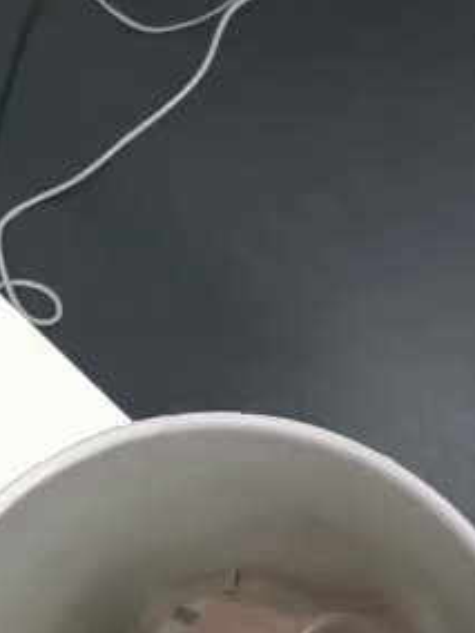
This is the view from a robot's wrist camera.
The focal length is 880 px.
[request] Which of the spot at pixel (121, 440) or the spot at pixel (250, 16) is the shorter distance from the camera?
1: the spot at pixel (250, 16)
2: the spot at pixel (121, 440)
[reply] 2
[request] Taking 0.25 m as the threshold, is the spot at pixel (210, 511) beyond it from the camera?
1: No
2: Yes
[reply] 2
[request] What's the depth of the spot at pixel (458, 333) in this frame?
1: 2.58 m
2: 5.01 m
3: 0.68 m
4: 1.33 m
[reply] 4
